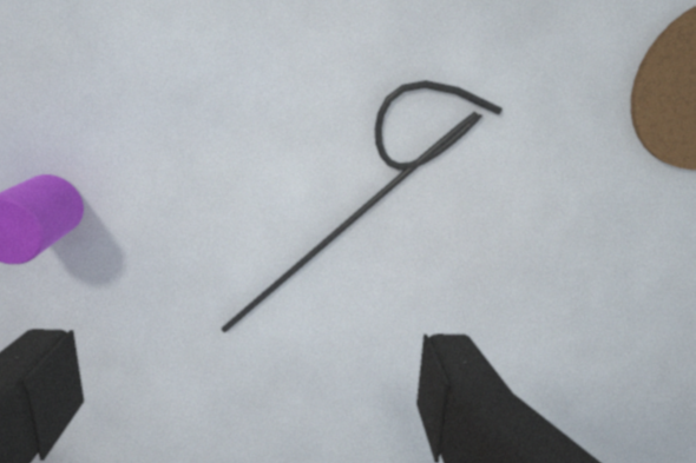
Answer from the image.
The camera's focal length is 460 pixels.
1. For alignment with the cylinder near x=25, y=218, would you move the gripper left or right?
For the cylinder near x=25, y=218, it's left.
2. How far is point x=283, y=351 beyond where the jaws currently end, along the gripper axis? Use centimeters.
About 18.2 centimeters.
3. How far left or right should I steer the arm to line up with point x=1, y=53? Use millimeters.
Estimate: 149 millimeters left.
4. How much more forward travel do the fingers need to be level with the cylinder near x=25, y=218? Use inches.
Estimated 5.2 inches.
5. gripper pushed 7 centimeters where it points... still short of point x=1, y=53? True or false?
True
